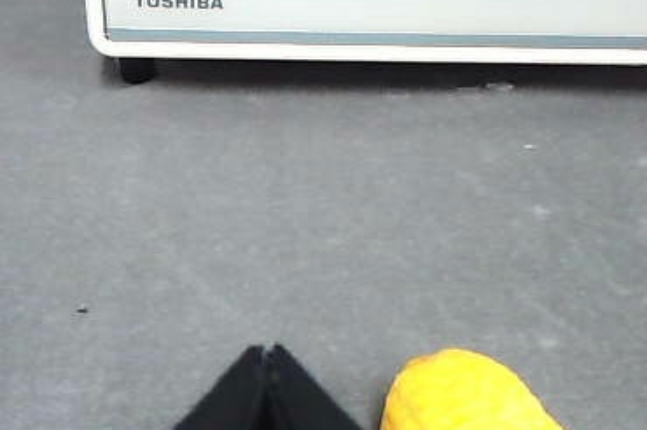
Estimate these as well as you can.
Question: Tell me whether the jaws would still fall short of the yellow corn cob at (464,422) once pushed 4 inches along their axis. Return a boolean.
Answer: False

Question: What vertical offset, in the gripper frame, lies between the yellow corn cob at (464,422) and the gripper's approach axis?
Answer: Down by 2.1 inches

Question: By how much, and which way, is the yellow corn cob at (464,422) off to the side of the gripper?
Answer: Right by 2.0 inches

